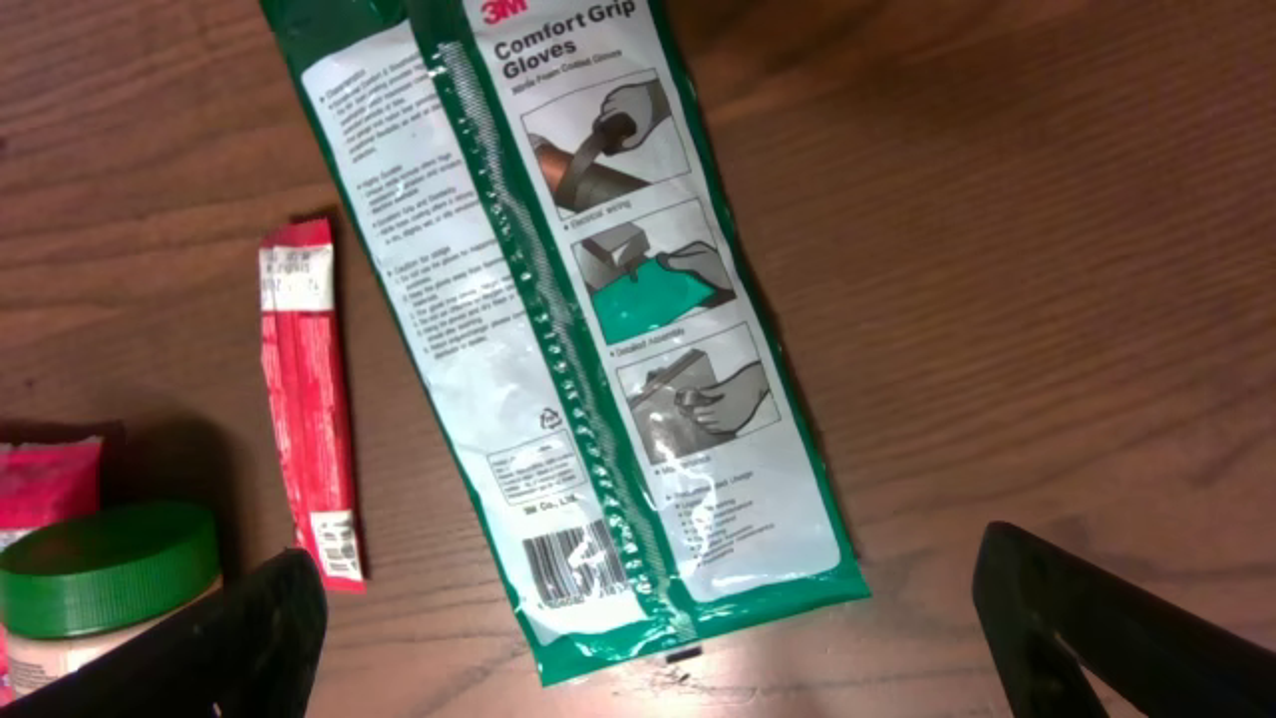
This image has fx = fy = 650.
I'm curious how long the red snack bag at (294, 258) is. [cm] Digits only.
14.7

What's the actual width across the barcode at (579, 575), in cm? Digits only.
3.6

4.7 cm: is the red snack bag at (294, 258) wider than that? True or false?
False.

